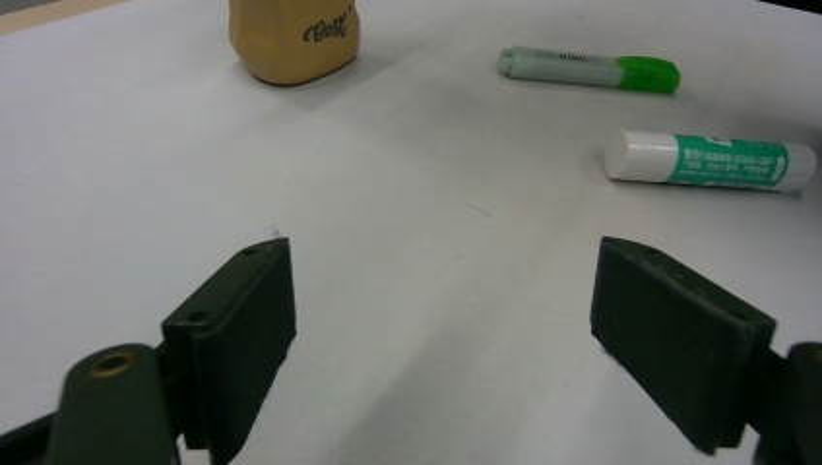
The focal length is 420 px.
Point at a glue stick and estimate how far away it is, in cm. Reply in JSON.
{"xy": [708, 161], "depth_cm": 20.7}
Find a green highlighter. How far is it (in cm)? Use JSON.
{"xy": [586, 68], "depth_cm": 27.9}
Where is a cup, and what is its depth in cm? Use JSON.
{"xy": [293, 37], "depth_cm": 24.5}
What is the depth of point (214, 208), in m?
0.197
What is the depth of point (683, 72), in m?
0.312
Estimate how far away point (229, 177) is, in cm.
21.2
